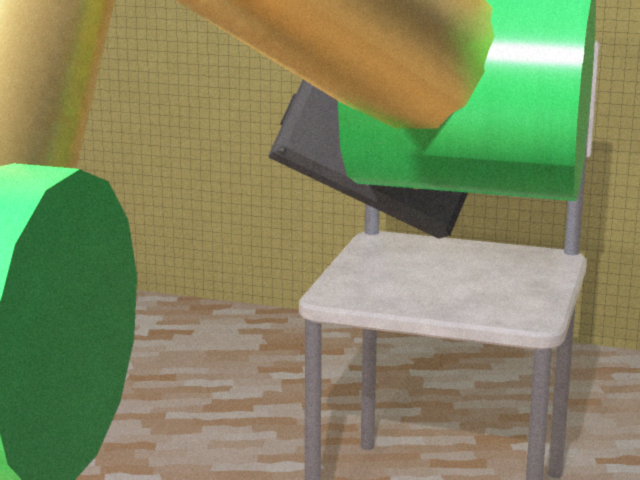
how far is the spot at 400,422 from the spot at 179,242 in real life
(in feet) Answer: That's roughly 3.0 ft.
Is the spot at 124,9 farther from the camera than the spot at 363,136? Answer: Yep
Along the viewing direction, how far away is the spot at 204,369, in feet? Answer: Depth: 9.7 ft.
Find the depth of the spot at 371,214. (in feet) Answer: Maybe 8.0 ft.
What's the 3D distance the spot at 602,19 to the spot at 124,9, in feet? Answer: Approximately 3.8 ft.
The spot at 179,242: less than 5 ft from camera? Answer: Nope
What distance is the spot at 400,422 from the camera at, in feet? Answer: 8.9 ft from the camera.
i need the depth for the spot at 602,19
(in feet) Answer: Looks like 9.4 ft.
